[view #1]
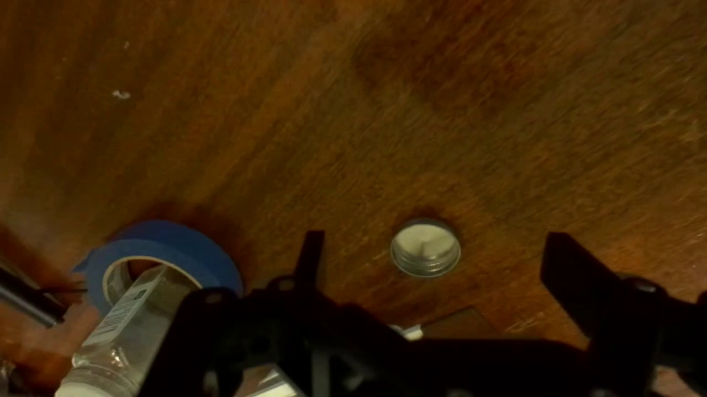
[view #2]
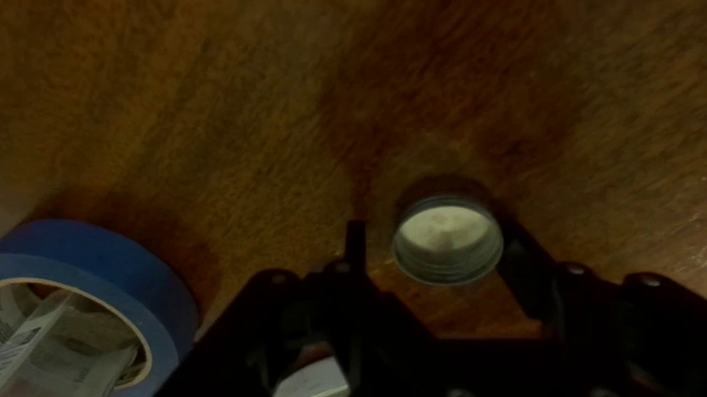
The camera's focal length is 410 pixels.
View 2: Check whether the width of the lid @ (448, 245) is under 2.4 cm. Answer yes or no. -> no
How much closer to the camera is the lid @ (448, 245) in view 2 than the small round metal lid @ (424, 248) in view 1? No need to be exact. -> 10 cm
